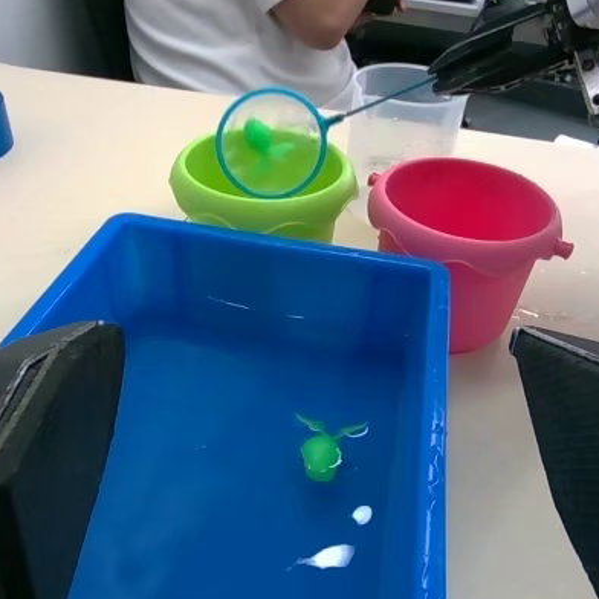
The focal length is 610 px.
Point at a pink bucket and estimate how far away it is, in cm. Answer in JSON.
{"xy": [475, 217], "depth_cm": 40.5}
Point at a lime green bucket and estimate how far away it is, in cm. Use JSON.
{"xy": [207, 196], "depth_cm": 34.3}
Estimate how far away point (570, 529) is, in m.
0.081
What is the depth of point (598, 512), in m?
0.074
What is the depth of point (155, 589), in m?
0.236
